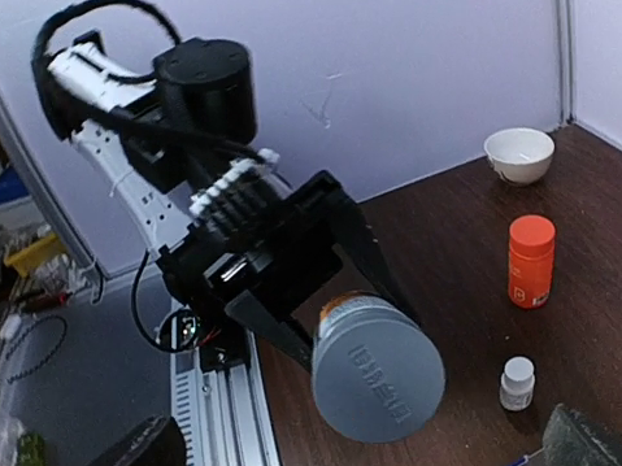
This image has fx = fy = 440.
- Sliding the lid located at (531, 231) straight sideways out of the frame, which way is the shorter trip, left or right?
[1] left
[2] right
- [2]
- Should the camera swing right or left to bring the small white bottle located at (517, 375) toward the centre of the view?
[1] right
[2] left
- [1]
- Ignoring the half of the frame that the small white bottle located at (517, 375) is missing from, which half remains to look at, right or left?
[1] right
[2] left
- [1]
